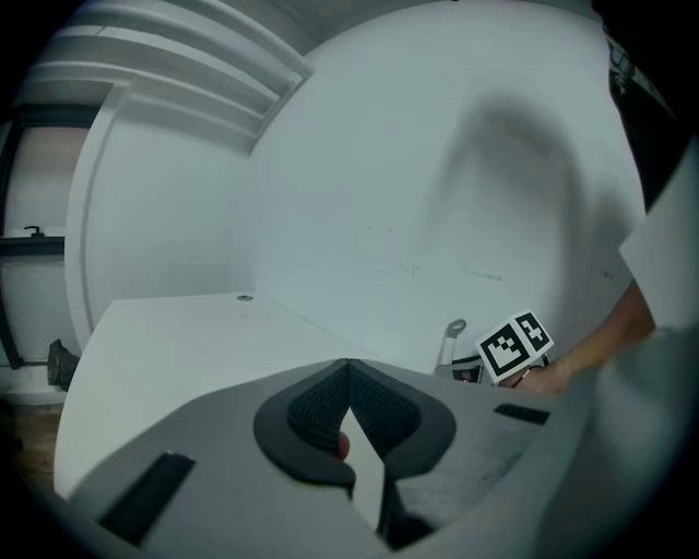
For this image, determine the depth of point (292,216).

58.4 cm

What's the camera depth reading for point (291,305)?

59.3 cm

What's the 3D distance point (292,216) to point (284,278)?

23.9 cm

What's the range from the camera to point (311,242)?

52.4 cm

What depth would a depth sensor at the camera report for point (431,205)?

32.3 cm

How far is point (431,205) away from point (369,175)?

19.3 cm

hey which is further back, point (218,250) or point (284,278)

point (218,250)

